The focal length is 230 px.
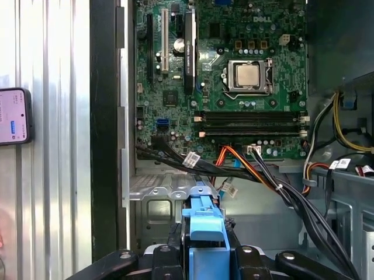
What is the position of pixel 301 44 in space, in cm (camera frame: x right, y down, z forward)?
(16.4, -14.2, 32.9)

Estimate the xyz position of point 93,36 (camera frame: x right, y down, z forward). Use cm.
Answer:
(-6.8, -7.8, 16.7)

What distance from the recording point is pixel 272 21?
0.332 meters

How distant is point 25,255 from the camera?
0.336 meters

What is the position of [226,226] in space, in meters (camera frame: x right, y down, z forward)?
(0.023, 0.050, 0.137)

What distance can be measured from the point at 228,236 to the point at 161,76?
0.255 m

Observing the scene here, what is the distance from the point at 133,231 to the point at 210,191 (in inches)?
6.87

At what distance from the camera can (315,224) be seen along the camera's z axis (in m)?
0.240

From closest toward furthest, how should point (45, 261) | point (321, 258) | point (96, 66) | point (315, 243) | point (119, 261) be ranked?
point (119, 261), point (96, 66), point (315, 243), point (321, 258), point (45, 261)

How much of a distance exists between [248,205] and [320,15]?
11.25 inches

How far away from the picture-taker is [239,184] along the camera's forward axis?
1.149 feet

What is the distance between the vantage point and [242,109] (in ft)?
1.084

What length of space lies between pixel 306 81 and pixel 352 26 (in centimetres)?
9.7

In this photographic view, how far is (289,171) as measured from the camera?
0.340m

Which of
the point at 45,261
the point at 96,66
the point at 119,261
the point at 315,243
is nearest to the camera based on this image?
the point at 119,261

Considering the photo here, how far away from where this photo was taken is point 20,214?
33.6 centimetres

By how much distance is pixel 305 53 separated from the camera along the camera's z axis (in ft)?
1.118

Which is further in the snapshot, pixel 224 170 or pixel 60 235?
pixel 60 235

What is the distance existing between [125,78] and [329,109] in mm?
289

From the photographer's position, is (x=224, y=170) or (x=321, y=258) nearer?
(x=224, y=170)

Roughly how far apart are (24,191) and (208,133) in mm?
282

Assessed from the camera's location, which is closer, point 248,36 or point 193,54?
point 193,54

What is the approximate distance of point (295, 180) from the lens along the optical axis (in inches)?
13.52
